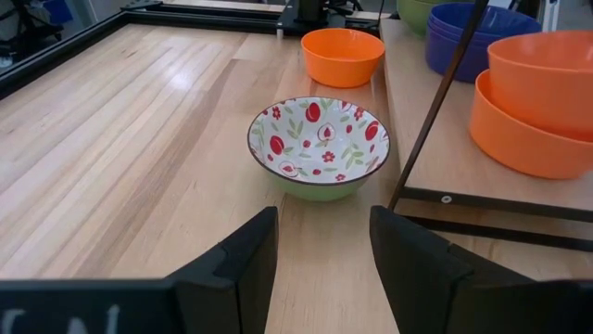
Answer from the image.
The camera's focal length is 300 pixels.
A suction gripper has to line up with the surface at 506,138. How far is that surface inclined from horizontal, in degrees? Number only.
68
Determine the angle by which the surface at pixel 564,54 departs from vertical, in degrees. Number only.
36
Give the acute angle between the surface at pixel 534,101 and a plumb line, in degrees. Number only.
5
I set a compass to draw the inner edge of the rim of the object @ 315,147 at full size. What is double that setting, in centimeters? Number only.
11
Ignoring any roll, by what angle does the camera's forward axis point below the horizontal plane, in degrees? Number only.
43
